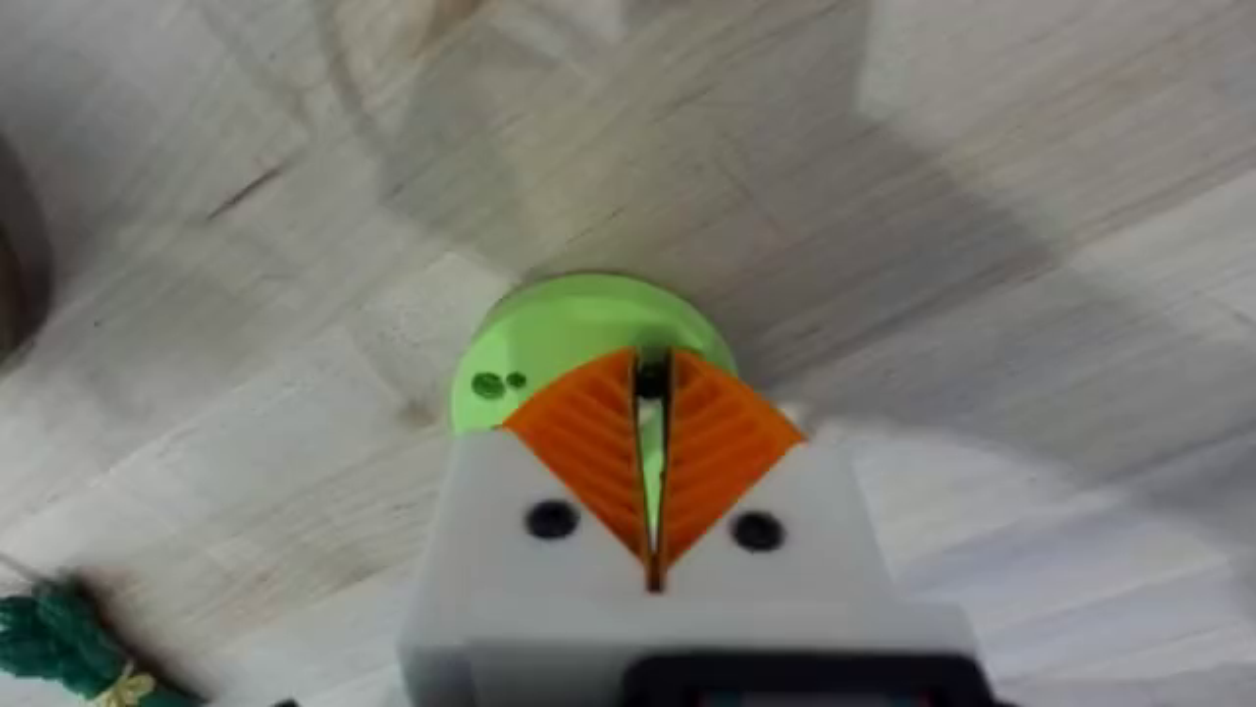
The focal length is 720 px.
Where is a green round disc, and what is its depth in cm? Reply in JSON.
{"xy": [574, 317], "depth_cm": 19.7}
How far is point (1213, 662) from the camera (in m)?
0.280
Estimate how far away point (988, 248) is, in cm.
20.0
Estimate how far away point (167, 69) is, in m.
0.190
